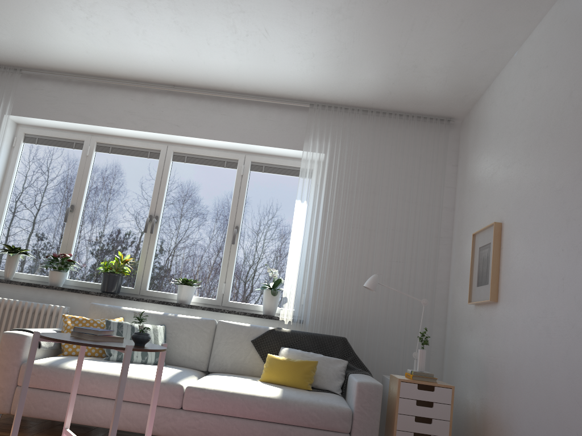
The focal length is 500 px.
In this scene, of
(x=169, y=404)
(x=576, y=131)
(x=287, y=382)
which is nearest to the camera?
(x=576, y=131)

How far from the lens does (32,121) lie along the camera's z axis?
4821 millimetres

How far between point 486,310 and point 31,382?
2972mm

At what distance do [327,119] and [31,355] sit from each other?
124 inches

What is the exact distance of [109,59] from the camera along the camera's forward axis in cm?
435

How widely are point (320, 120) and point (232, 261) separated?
153 centimetres

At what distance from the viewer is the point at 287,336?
394cm

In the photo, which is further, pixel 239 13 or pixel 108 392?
pixel 239 13

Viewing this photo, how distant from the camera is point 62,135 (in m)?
4.90

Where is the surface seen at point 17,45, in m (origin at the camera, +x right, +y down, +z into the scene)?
(-2.34, -1.56, 4.32)

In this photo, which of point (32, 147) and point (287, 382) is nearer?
point (287, 382)

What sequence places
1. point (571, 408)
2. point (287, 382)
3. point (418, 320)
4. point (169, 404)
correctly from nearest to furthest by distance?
point (571, 408), point (169, 404), point (287, 382), point (418, 320)

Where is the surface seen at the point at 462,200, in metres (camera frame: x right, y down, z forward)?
(1.46, -0.22, 4.27)

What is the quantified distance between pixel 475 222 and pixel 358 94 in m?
1.48

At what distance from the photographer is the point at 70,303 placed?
437 centimetres

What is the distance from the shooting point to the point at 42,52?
4396mm

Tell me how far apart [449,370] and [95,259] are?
10.8ft

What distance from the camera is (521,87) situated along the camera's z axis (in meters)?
3.29

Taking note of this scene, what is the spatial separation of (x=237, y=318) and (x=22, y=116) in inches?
109

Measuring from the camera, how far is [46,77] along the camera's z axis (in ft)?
15.7

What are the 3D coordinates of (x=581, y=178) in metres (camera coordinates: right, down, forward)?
(1.38, -0.23, 2.39)

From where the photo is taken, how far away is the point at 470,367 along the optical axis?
357cm

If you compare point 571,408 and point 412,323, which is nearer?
point 571,408
